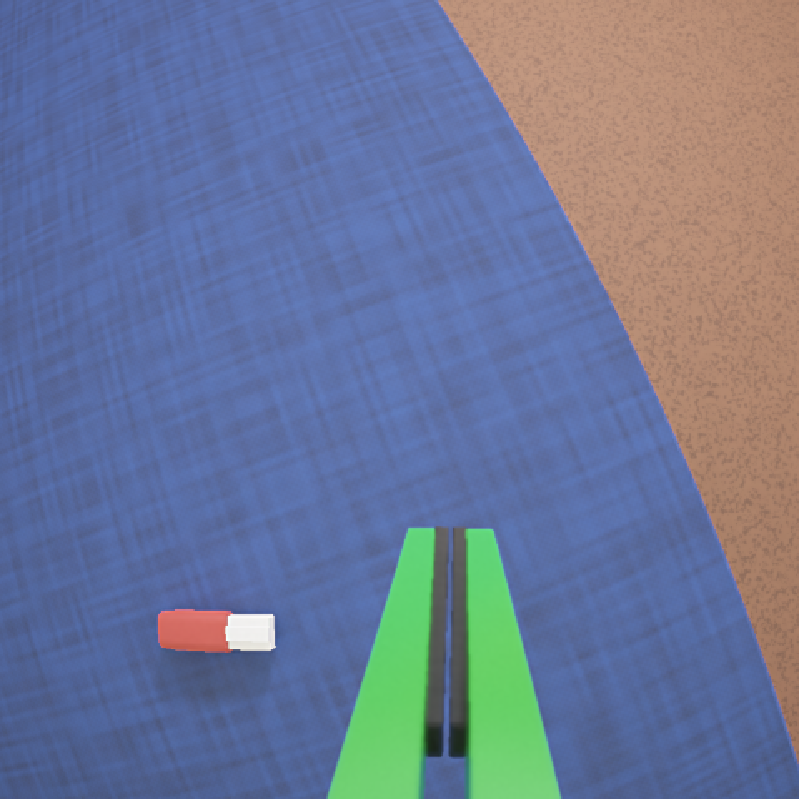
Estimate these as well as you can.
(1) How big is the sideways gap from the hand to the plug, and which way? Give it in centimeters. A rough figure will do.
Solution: 8 centimetres left.
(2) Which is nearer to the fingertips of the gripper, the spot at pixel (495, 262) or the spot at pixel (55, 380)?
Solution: The spot at pixel (495, 262).
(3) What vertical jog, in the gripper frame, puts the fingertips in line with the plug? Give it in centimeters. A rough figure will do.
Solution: 9 centimetres down.
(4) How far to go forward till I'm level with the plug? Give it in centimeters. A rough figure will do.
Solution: 5 centimetres.
